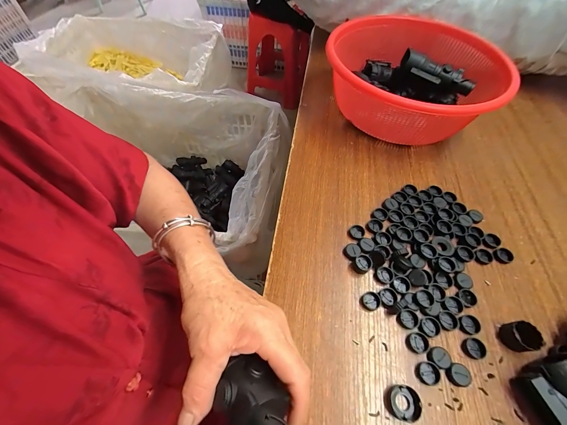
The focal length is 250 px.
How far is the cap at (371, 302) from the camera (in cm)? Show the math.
Edge pixels: (359, 301), (380, 301)
Real span ≈ 2.6 cm
Apparent span = 380 - 359 = 21 px
Depth = focal length · real span / apparent span = 250 · 2.6 / 21 = 31.0 cm
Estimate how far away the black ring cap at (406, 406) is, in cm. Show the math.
Edge pixels: (403, 385), (403, 421)
Real span ≈ 3.7 cm
Apparent span = 421 - 385 = 36 px
Depth = focal length · real span / apparent span = 250 · 3.7 / 36 = 25.7 cm
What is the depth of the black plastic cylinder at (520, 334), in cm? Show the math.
Edge pixels: (497, 337), (542, 337)
Real span ≈ 5.1 cm
Apparent span = 542 - 497 = 45 px
Depth = focal length · real span / apparent span = 250 · 5.1 / 45 = 28.3 cm
